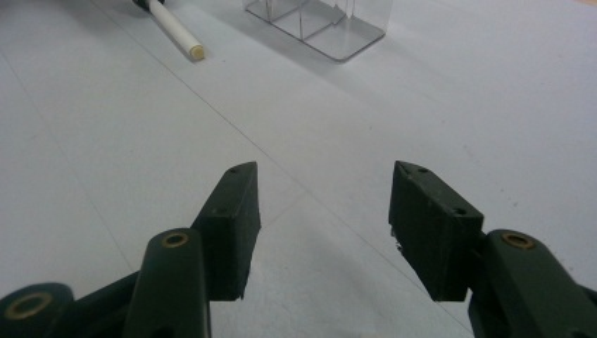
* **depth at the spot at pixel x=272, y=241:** 15.4 cm
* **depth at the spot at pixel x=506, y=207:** 15.9 cm
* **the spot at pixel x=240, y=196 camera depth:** 8.1 cm
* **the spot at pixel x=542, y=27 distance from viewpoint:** 24.6 cm
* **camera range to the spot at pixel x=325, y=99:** 21.1 cm
